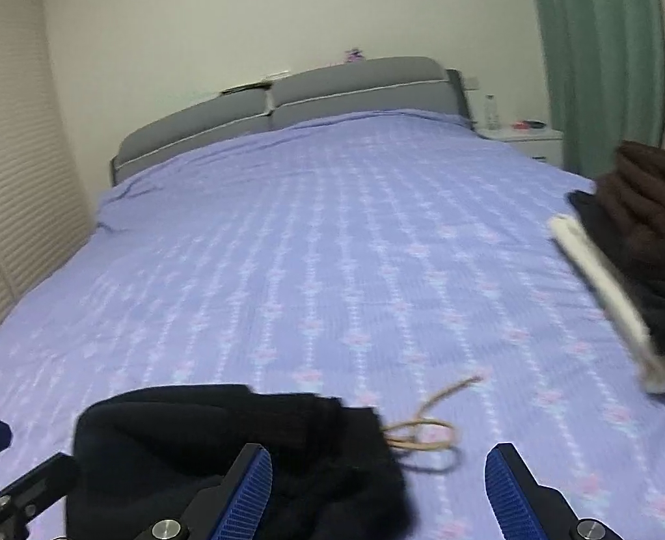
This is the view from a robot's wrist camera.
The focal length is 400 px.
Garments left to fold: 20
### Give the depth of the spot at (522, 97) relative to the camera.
From where the picture was taken, the spot at (522, 97) is about 2162 millimeters away.

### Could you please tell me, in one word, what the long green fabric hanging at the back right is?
Curtain

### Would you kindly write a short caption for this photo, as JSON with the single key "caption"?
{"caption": "A black garment with a tan cord on a lavender flowered bed"}

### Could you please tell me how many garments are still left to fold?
20 garments

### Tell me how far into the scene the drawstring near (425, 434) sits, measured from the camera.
Relative to the camera, the drawstring near (425, 434) sits at a depth of 281 millimeters.

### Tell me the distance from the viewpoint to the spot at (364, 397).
Relative to the camera, the spot at (364, 397) sits at a depth of 330 millimeters.

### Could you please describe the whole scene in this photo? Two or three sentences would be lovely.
A bed with a grey padded headboard is covered in a lavender sheet with rows of small flowers. A black garment with a tan cord lies near the front, and folded brown, black and cream fabrics are stacked at the right edge. A white bedside table and a green curtain are in the background, and the blue-padded jaws of a gripper show at the bottom.

